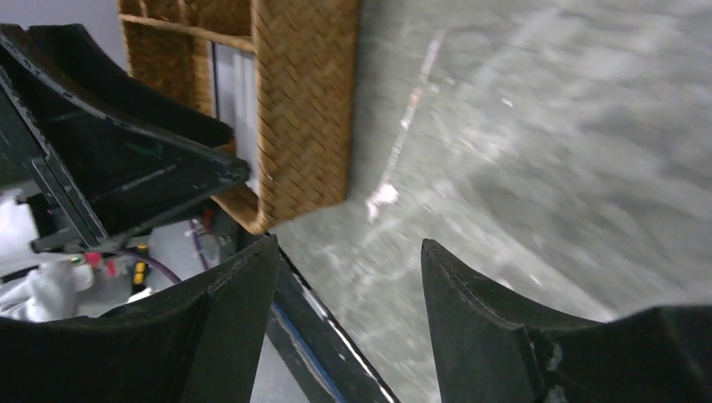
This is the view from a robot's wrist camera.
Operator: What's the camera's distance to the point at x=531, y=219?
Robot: approx. 15.0 cm
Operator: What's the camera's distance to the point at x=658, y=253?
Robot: approx. 12.1 cm
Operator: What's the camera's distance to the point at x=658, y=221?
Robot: approx. 11.9 cm
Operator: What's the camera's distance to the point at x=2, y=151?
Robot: approx. 17.3 cm
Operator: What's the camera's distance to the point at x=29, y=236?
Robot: approx. 31.2 cm
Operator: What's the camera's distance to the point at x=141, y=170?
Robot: approx. 18.8 cm
